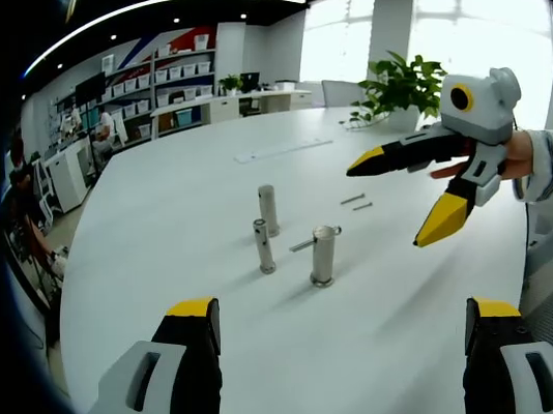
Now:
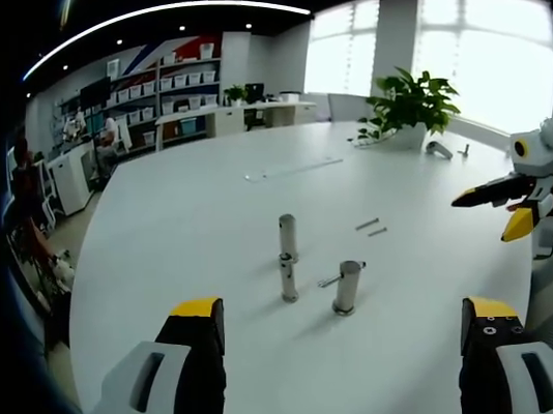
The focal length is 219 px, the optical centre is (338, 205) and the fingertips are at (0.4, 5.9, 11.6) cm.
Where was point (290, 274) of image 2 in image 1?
[265, 241]
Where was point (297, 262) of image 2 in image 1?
[278, 234]
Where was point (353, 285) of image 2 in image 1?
[329, 253]
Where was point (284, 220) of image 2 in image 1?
[263, 190]
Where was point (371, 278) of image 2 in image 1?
[352, 250]
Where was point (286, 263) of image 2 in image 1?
[260, 228]
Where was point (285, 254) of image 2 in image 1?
[260, 220]
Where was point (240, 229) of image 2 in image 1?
[225, 205]
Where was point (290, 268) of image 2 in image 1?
[265, 235]
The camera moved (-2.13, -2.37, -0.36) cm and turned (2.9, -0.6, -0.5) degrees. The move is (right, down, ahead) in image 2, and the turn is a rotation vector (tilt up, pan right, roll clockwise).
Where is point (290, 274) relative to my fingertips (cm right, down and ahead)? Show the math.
Same point in image 1: (265, 241)
Lens distortion: small
With the camera's turn undone = (265, 241) rotated by (-2.9, 0.6, 0.5) degrees = (266, 252)
Parallax in x = 266 - 290 = -24 px
Pixels from centre = 266 - 338 = -72 px
Depth = (focal length × move right - pixels from centre × move ahead) / parallax = (219 × (-2.13) - (-72) × (-0.36)) / (-24) = (-466.47 - 25.92) / (-24) = -492.39 / (-24) = 20.5 cm
Right of the camera ≈ -4.8 cm
Down from the camera ≈ 6.8 cm
From the fingertips = (right, down, depth) - fingertips = (-4.8, 6.8, 20.5) - (0.4, 5.9, 11.6) = (-5.2, 0.9, 8.9) cm
Between the fingers? no
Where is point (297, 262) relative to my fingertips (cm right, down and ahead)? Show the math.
Same point in image 1: (278, 234)
Lens distortion: small
With the camera's turn undone = (278, 234) rotated by (-2.9, 0.6, 0.5) degrees = (280, 245)
Parallax in x = 280 - 297 = -17 px
Pixels from centre = 280 - 338 = -58 px
Depth = (focal length × move right - pixels from centre × move ahead) / parallax = (219 × (-2.13) - (-58) × (-0.36)) / (-17) = (-466.47 - 20.88) / (-17) = -487.35 / (-17) = 28.7 cm
Right of the camera ≈ -5.5 cm
Down from the camera ≈ 7.7 cm
From the fingertips = (right, down, depth) - fingertips = (-5.5, 7.7, 28.7) - (0.4, 5.9, 11.6) = (-5.9, 1.8, 17.1) cm
Between the fingers? no
